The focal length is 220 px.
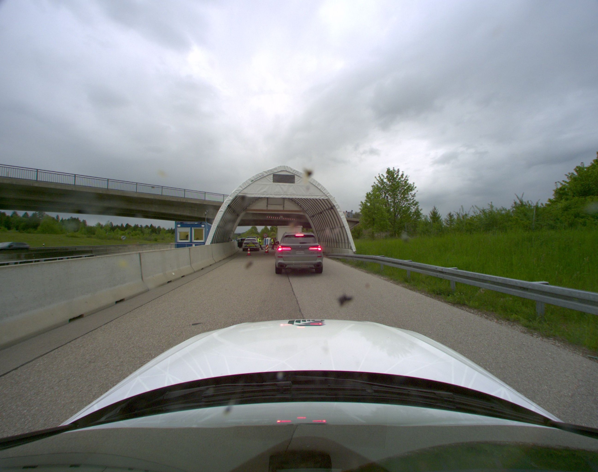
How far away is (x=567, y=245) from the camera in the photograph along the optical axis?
6005mm

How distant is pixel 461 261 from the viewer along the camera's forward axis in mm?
7883

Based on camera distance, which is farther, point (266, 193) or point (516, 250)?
point (266, 193)

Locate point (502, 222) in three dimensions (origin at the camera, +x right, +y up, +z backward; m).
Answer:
(12.31, 0.71, -13.80)

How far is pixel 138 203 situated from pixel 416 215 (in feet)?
118

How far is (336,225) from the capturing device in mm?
19574

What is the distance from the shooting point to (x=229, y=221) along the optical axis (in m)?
21.3

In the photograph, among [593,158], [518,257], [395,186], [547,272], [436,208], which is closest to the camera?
[547,272]

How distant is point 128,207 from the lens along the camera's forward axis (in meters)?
26.8

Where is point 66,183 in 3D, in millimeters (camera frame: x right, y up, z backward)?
(-23696, 5084, -22415)

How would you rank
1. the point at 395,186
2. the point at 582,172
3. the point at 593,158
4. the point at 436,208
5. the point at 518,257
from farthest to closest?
the point at 436,208, the point at 395,186, the point at 593,158, the point at 582,172, the point at 518,257

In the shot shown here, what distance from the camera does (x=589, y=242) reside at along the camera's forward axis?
605 centimetres

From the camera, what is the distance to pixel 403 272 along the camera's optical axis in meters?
8.40

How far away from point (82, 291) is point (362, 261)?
10.7 m

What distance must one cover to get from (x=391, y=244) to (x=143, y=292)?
12.5m

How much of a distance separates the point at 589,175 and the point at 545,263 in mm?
13353

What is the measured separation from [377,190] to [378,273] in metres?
26.2

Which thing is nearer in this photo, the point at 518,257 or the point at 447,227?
the point at 518,257

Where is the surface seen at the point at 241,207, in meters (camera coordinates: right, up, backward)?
(-6.28, 2.80, -22.96)

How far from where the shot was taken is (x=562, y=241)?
6.76 meters

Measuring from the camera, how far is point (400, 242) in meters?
13.9

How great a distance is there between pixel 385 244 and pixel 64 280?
15.5 m

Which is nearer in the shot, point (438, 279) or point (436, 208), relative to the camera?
point (438, 279)
